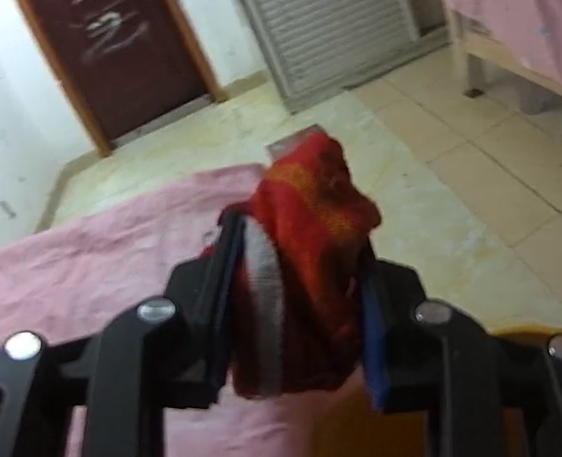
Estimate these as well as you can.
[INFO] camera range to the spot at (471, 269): 4 ft
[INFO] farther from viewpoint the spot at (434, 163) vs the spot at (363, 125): the spot at (363, 125)
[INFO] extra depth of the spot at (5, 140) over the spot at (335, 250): 6 ft
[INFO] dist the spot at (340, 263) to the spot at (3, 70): 9 ft
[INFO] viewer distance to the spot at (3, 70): 7 ft
